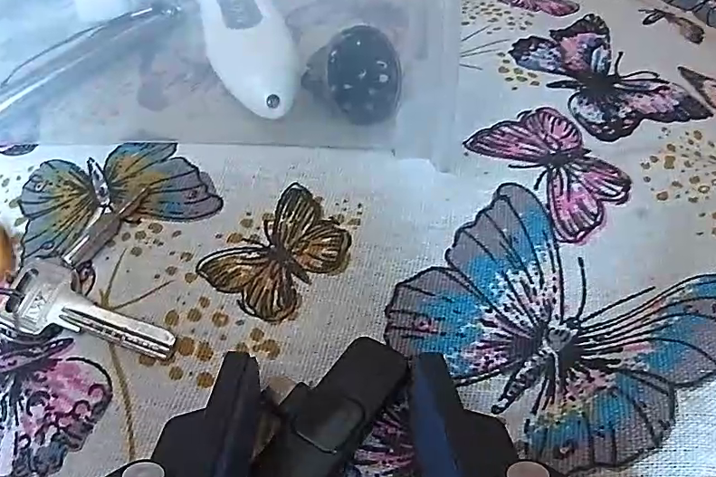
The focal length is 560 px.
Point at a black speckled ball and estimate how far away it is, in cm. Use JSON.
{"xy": [363, 71], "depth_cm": 15.6}
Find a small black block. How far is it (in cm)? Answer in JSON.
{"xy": [322, 443], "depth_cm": 11.2}
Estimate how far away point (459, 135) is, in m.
0.18
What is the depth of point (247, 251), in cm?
15.9
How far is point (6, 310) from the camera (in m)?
0.15
